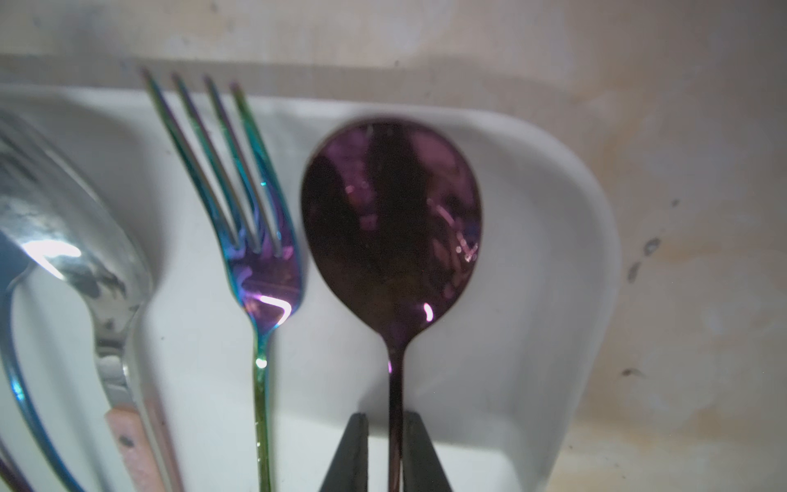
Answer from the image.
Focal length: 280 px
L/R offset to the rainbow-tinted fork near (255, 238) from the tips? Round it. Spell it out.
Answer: Left by four centimetres.
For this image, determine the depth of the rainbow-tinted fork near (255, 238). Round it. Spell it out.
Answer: Seven centimetres.
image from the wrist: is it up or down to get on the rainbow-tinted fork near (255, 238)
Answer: Up.
